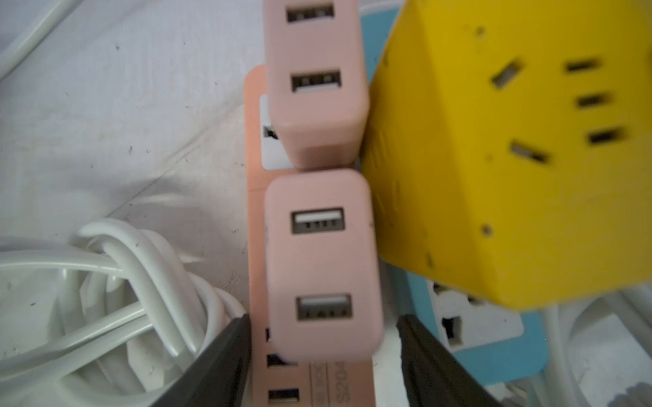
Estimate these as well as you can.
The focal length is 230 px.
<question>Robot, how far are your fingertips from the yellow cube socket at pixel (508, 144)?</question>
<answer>~8.7 cm.</answer>
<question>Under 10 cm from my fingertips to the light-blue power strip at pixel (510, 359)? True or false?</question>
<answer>True.</answer>
